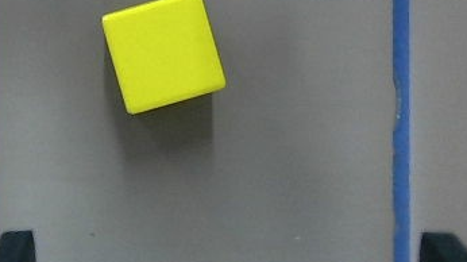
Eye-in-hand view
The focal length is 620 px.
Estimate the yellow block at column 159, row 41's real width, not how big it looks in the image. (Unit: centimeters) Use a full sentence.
Side to side, the width of the yellow block at column 159, row 41 is about 4.8 centimeters.
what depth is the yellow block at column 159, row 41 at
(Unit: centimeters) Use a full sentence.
The distance from the camera to the yellow block at column 159, row 41 is 29.5 centimeters.
